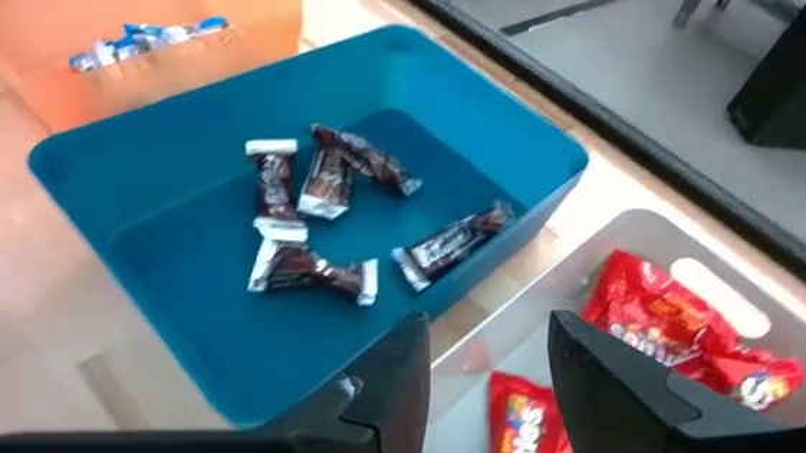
<question>Looking from the camera, where would a wedge on the red candy at <642, 308> stop it from drifting sideways into the dark brown candy at <425, 261>, left or right?</question>
<answer>left</answer>
<question>If this photo were rotated 90 degrees clockwise, would the red candy at <642, 308> be below or above the dark brown candy at <425, 261>?</question>
<answer>below</answer>
